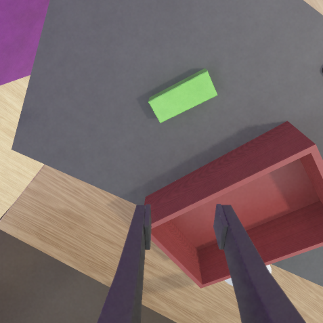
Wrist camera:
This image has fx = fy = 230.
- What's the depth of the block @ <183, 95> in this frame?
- 10.3 inches.
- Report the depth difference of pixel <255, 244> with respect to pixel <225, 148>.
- 1.9 inches.
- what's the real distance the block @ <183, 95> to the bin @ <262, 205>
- 8.9 inches.
